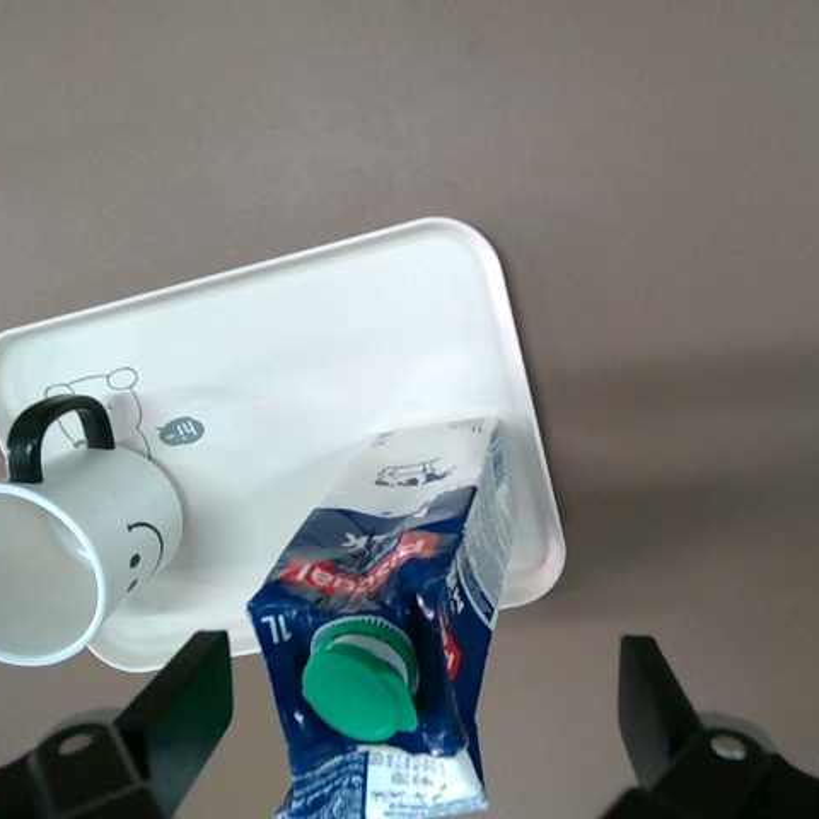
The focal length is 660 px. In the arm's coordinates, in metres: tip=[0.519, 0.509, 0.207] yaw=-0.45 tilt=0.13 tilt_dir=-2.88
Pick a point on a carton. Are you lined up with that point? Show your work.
Carton: at (386, 633)
Spot straight below the gripper: (445, 603)
Gap right in the image ≈ -0.016 m
Gap up in the image ≈ -0.006 m
Image right, in the arm's axes = (cos(yaw), sin(yaw)) = (cos(-0.45), sin(-0.45)) = (0.900, -0.435)
Image up, in the arm's axes = (-sin(yaw), cos(yaw)) = (0.435, 0.900)
Move = gap right × image right + gap up × image up = -0.016 × (0.900, -0.435) + (-0.006) × (0.435, 0.900) = (-0.017, 0.002) m
New position = tip + move = (0.519, 0.509) + (-0.017, 0.002) = (0.502, 0.511) m
Distance to move = √((-0.017)² + 0.002²) = 0.017 m
Lined up (within 0.02 m)? 0.017 < 0.02, so yes
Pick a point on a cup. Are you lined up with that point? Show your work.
Cup: at (62, 546)
Spot straight below the gripper: (445, 603)
Gap right in the image ≈ -0.244 m
Gap up in the image ≈ -0.058 m, ignoring height (the point only appears above the landing spot because of the viewpoint)
Image right, in the arm's axes = (cos(yaw), sin(yaw)) = (cos(-0.45), sin(-0.45)) = (0.900, -0.435)
Image up, in the arm's axes = (-sin(yaw), cos(yaw)) = (0.435, 0.900)
Move = gap right × image right + gap up × image up = -0.244 × (0.900, -0.435) + (-0.058) × (0.435, 0.900) = (-0.245, 0.054) m
New position = tip + move = (0.519, 0.509) + (-0.245, 0.054) = (0.274, 0.563) m
Distance to move = √((-0.245)² + 0.054²) = 0.251 m
Lined up (within 0.02 m)? 0.251 ≥ 0.02, so no
